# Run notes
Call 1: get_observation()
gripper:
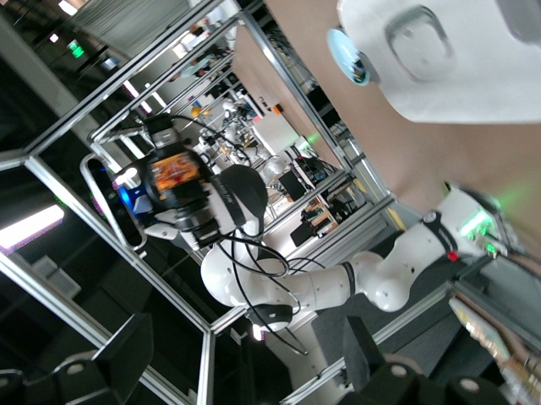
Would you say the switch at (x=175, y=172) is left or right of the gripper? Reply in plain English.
Looks like left.
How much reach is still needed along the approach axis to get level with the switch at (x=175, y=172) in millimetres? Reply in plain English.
That'd be 211 millimetres.
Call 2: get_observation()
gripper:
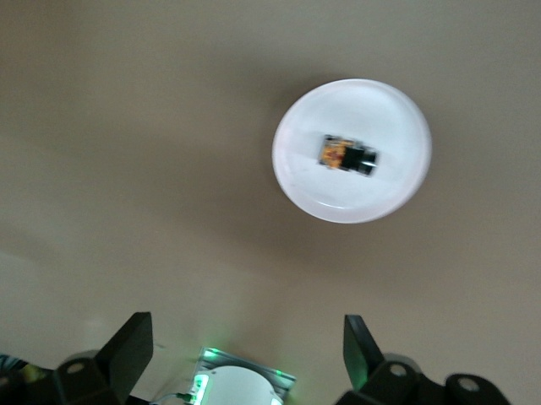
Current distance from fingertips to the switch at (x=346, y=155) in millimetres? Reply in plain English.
roughly 269 millimetres
